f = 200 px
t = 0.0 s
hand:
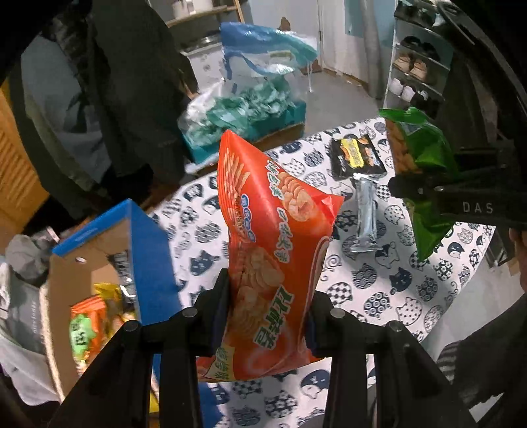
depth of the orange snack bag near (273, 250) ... 3.4 inches
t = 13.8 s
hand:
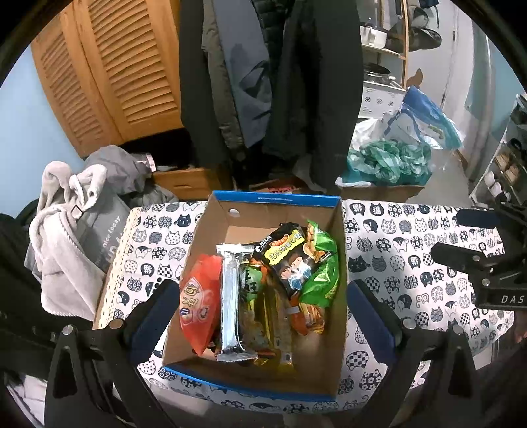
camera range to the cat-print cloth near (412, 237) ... 14.7 inches
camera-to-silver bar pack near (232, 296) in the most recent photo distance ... 8.6 inches
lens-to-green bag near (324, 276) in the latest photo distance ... 10.5 inches
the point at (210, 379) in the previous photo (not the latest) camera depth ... 3.6 inches
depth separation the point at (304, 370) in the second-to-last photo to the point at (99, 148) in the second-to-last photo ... 8.6 inches
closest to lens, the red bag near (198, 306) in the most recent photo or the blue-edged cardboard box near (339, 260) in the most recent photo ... the red bag
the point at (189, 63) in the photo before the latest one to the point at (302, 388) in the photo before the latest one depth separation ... 12.0 inches
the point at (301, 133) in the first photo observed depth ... 22.5 inches
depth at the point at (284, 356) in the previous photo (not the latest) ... 3.4 inches
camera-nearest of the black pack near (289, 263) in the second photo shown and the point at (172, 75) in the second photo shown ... the black pack near (289, 263) in the second photo shown
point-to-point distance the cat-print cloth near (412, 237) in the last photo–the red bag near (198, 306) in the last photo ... 18.1 inches
